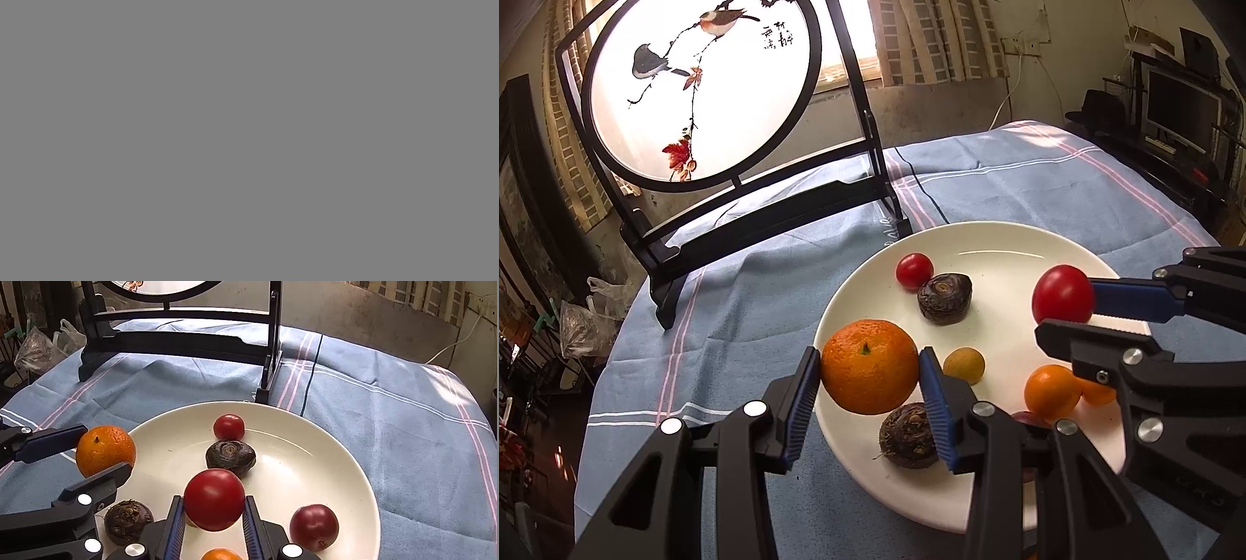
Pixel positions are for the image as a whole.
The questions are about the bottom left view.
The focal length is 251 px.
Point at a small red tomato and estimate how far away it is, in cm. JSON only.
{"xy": [229, 426], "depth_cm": 25.3}
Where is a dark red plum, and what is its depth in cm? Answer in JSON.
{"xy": [314, 527], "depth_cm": 16.6}
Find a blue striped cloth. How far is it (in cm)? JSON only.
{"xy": [416, 448], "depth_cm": 25.5}
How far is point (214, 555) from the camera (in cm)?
15.7
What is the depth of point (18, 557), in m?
0.07
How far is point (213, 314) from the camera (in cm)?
33.3
